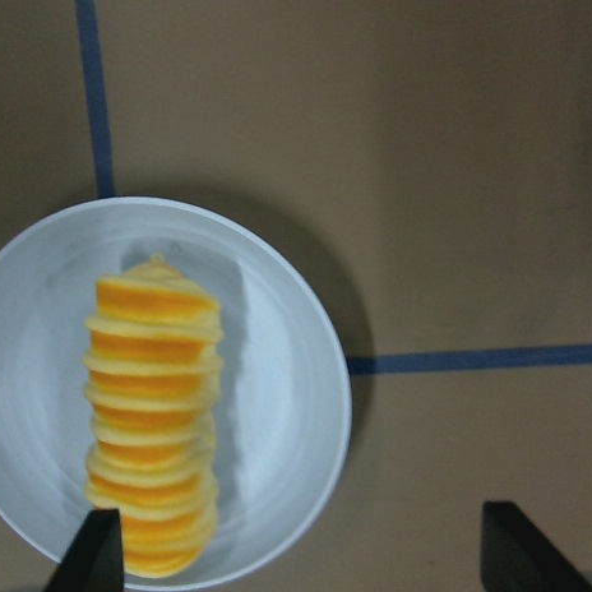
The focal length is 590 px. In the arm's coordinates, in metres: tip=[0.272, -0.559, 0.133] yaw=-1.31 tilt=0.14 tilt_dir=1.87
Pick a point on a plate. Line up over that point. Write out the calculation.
Plate: pixel (17, 375)
Spot straight below the gripper: (317, 394)
Gap right in the picture ≈ -0.159 m
Gap up in the picture ≈ 0.006 m
Picture right, in the arm's axes = (cos(yaw), sin(yaw)) = (cos(-1.31), sin(-1.31)) = (0.258, -0.966)
Picture up, in the arm's axes = (-sin(yaw), cos(yaw)) = (0.966, 0.258)
Move = gap right × picture right + gap up × picture up = -0.159 × (0.258, -0.966) + 0.006 × (0.966, 0.258) = (-0.035, 0.155) m
Target = tip + move = (0.272, -0.559) + (-0.035, 0.155) = (0.237, -0.404) m
Distance to move = √((-0.035)² + 0.155²) = 0.159 m
Lined up before the move (within 0.02 m)? 0.159 ≥ 0.02, so no
